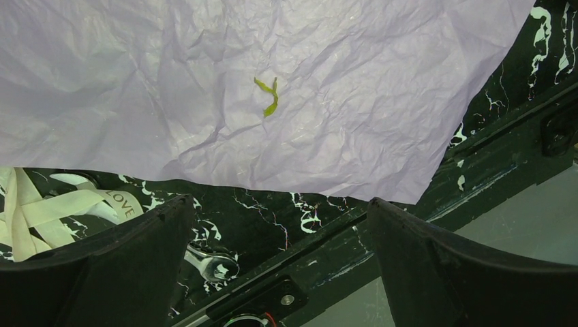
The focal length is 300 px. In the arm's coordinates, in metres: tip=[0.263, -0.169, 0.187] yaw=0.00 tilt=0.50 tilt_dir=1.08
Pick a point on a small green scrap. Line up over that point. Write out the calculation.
Small green scrap: at (271, 108)
Going straight down, the gripper lands at: (239, 115)
Gap right in the image ≈ 0.033 m
Gap up in the image ≈ 0.006 m
Image right, in the arm's axes = (cos(yaw), sin(yaw)) = (cos(0.00), sin(0.00)) = (1.000, 0.000)
Image up, in the arm's axes = (-sin(yaw), cos(yaw)) = (0.000, 1.000)
Move = gap right × image right + gap up × image up = 0.033 × (1.000, 0.000) + 0.006 × (0.000, 1.000) = (0.033, 0.006) m
Target = tip + move = (0.263, -0.169) + (0.033, 0.006) = (0.296, -0.163) m
Length of the move = √(0.033² + 0.006²) = 0.034 m
Lined up already (within 0.02 m)? 0.034 ≥ 0.02, so no
